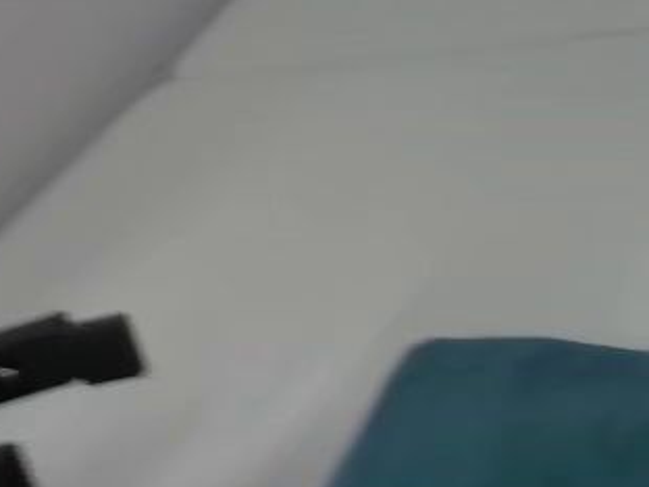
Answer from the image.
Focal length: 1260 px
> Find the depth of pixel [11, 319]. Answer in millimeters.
about 712 mm
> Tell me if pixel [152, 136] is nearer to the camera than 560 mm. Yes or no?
no
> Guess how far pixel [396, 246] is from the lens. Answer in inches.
about 20.2 in
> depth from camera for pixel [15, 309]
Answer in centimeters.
about 72.2 cm
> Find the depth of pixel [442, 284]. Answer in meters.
about 0.470 m
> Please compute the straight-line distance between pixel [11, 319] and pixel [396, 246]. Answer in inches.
about 11.3 in
